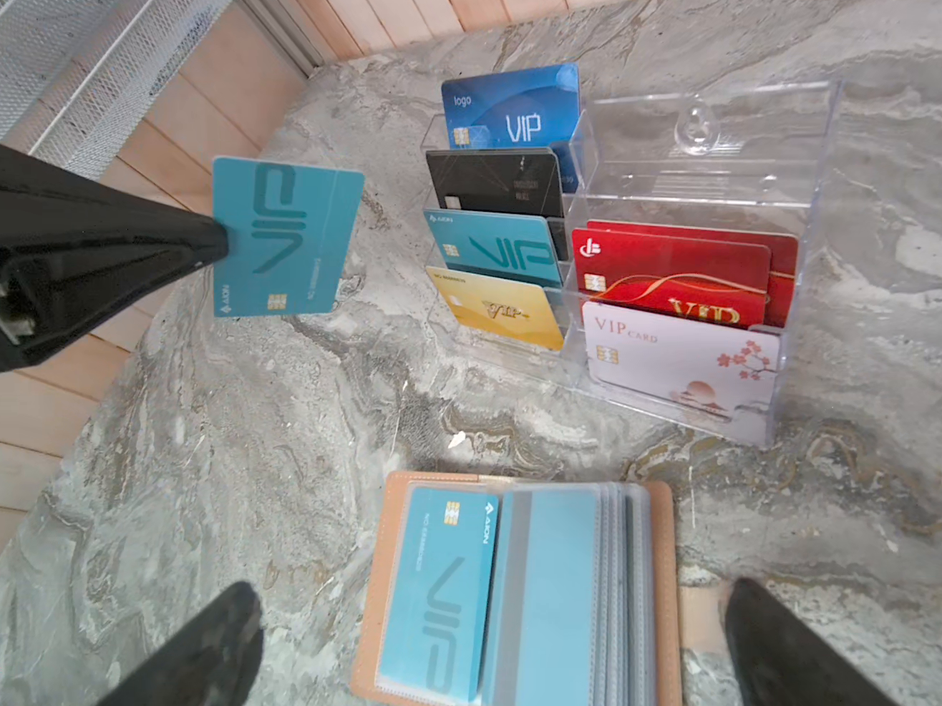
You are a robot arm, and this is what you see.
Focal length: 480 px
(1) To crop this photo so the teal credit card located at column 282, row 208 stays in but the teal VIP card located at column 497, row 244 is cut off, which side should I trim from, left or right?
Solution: right
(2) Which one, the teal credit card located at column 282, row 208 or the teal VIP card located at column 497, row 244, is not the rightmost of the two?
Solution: the teal credit card
